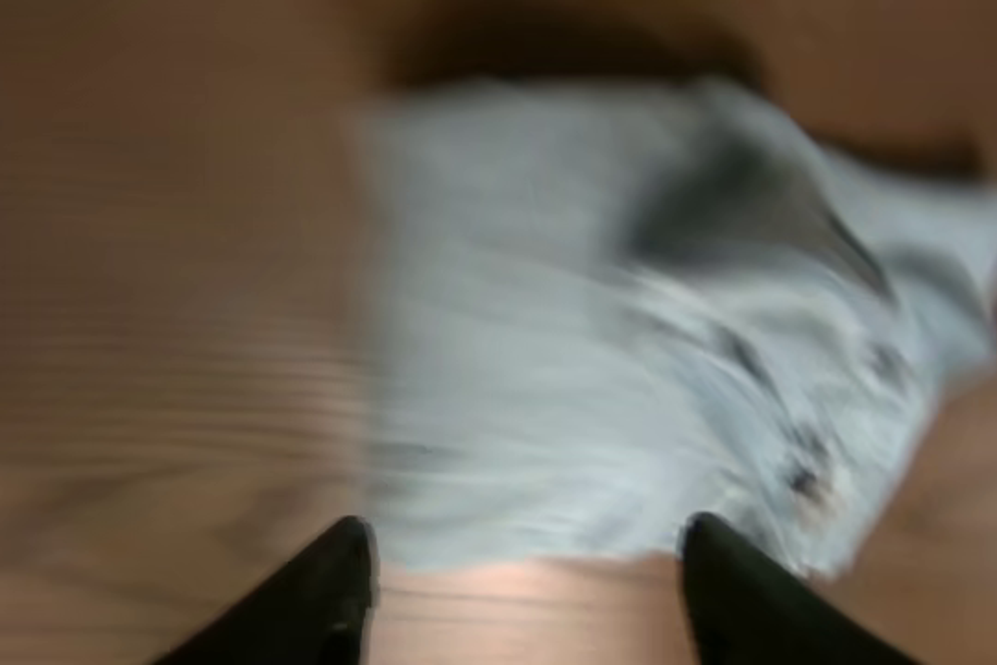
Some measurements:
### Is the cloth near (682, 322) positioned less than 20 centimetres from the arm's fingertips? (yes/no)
yes

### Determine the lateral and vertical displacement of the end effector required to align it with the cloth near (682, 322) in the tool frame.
right 6.0 centimetres and down 2.8 centimetres

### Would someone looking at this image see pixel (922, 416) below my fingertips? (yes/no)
no

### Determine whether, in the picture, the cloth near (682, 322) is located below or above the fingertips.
above

